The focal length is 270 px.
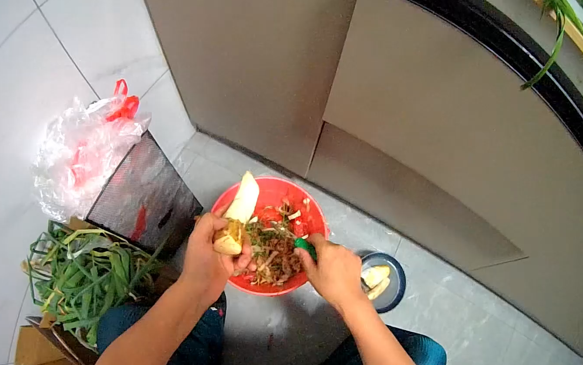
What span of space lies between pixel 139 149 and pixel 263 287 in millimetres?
398

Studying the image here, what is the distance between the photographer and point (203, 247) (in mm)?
301

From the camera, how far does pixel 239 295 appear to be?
0.775m

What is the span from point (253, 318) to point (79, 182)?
63.6 cm

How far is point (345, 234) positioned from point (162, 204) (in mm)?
632

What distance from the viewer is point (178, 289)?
28.3 cm

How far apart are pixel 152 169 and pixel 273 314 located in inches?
22.31

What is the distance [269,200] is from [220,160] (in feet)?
1.125

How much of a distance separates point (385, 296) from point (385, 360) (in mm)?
508

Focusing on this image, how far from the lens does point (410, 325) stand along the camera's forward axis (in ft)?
2.646

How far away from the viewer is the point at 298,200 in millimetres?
679

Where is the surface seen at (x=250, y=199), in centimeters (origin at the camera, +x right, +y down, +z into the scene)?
(-6.1, 2.4, 39.0)

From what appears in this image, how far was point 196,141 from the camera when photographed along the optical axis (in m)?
0.988

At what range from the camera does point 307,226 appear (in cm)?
66.7

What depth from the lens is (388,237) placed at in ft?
2.990

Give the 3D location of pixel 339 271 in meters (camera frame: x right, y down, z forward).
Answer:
(0.075, 0.135, 0.391)

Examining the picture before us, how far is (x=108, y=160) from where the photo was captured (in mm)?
365

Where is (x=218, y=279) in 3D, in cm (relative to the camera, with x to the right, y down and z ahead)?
(-9.6, 12.7, 32.7)
